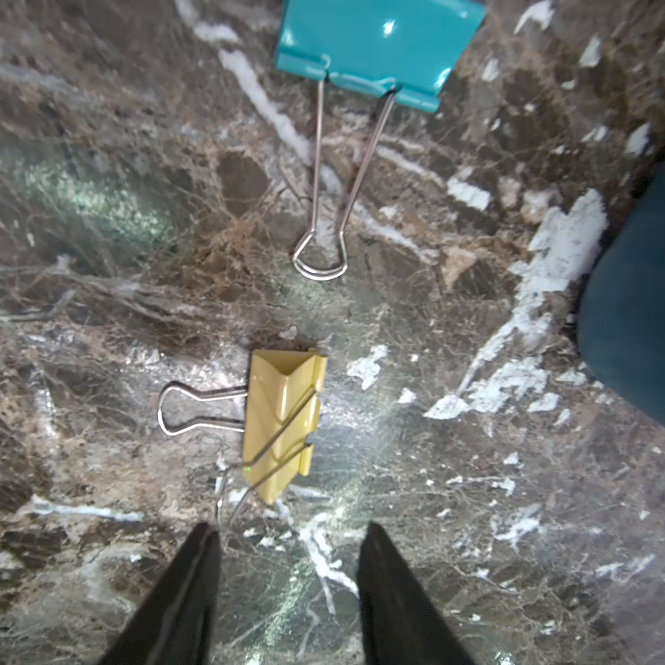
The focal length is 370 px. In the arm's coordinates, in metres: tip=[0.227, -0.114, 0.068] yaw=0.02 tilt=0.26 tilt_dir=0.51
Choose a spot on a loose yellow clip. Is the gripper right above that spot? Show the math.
Loose yellow clip: pixel (280, 420)
Where the gripper would land: (263, 447)
Error right in the image ≈ 0.005 m
Error up in the image ≈ 0.011 m
Image right, in the arm's axes = (cos(yaw), sin(yaw)) = (cos(0.02), sin(0.02)) = (1.000, 0.020)
Image up, in the arm's axes = (-sin(yaw), cos(yaw)) = (-0.020, 1.000)
Move = error right × image right + error up × image up = 0.005 × (1.000, 0.020) + 0.011 × (-0.020, 1.000) = (0.005, 0.011) m
Target = tip + move = (0.227, -0.114) + (0.005, 0.011) = (0.232, -0.103) m
Length of the move = √(0.005² + 0.011²) = 0.012 m
Lined up (within 0.02 m)? 0.012 < 0.02, so yes
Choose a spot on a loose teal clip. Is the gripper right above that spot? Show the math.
Loose teal clip: pixel (378, 51)
Where the gripper would land: (263, 447)
Error right in the image ≈ 0.035 m
Error up in the image ≈ 0.112 m
Image right, in the arm's axes = (cos(yaw), sin(yaw)) = (cos(0.02), sin(0.02)) = (1.000, 0.020)
Image up, in the arm's axes = (-sin(yaw), cos(yaw)) = (-0.020, 1.000)
Move = error right × image right + error up × image up = 0.035 × (1.000, 0.020) + 0.112 × (-0.020, 1.000) = (0.033, 0.113) m
Target = tip + move = (0.227, -0.114) + (0.033, 0.113) = (0.260, -0.001) m
Length of the move = √(0.033² + 0.113²) = 0.118 m
Lined up (within 0.02 m)? 0.118 ≥ 0.02, so no
